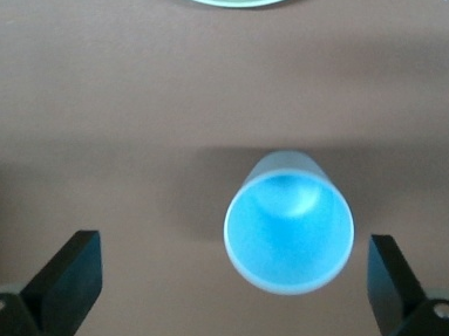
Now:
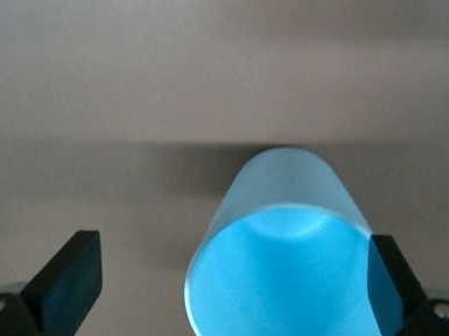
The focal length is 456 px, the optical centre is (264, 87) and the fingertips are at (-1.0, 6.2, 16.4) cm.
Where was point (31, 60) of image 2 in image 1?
[114, 89]
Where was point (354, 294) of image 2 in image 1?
[332, 242]
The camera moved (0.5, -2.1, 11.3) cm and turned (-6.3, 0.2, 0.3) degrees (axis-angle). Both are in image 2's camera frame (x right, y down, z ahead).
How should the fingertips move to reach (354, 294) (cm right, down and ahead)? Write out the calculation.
Match in image 1: (332, 242)
Lens distortion: small
With the camera's turn undone = (332, 242) rotated by (6.3, -0.2, -0.3) degrees = (329, 187)
Shift in y = 187 − 294 = -107 px
Pixels from centre = 187 − 87 = 100 px
Depth = (focal length × move down − pixels from centre × move ahead) ÷ shift = (456 × (-2.1) − 100 × 11.3) ÷ (-107) = (-957.6 − 1130) ÷ (-107) = -2087.6 ÷ (-107) = 19.5 cm
Right of the camera ≈ 3.9 cm
Down from the camera ≈ 9.0 cm
From the fingertips = (right, down, depth) − fingertips = (3.9, 9.0, 19.5) − (-1.0, 6.2, 16.4) = (4.9, 2.8, 3.1) cm
Between the fingers? no
